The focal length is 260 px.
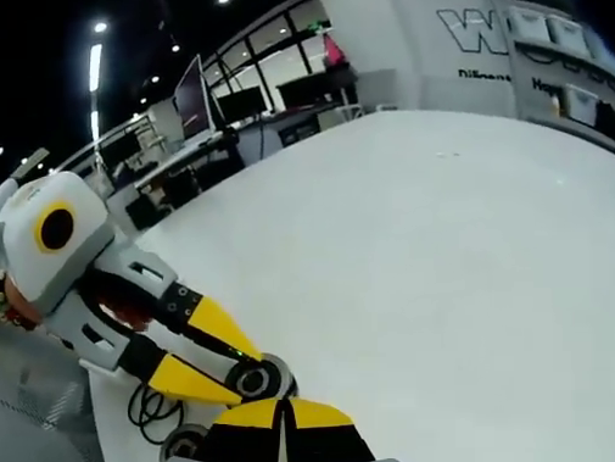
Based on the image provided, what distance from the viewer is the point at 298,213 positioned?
0.326 meters

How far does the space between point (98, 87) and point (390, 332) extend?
4569mm

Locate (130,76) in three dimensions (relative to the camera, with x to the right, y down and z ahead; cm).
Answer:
(-270.6, -268.7, 289.2)

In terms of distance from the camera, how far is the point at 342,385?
0.126 meters

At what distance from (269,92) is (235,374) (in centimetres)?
438.9

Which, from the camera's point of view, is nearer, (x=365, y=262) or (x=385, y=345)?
(x=385, y=345)

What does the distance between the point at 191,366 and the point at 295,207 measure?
0.261 meters

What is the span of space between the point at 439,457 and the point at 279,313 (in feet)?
0.489

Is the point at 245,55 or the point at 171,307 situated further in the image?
the point at 245,55

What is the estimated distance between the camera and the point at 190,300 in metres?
0.134

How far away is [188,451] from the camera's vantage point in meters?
0.085

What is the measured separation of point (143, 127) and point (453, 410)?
5.742 metres

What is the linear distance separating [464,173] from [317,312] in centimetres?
29.9

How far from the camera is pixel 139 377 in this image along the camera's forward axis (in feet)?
0.309

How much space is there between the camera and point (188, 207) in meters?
0.518

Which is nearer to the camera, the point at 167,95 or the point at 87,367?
the point at 87,367

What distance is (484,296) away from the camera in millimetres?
148

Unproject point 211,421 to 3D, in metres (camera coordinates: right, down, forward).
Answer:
(-0.058, 0.115, 0.118)

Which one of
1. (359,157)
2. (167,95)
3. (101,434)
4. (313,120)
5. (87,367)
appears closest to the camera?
(87,367)

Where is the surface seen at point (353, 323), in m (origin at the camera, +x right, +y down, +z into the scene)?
(0.032, 0.061, 0.163)

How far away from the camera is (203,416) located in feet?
0.398

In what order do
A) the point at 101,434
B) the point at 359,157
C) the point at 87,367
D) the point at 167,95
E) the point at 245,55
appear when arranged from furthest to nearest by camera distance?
the point at 167,95 > the point at 245,55 > the point at 359,157 > the point at 101,434 > the point at 87,367

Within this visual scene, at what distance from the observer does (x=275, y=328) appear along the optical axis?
0.176 metres
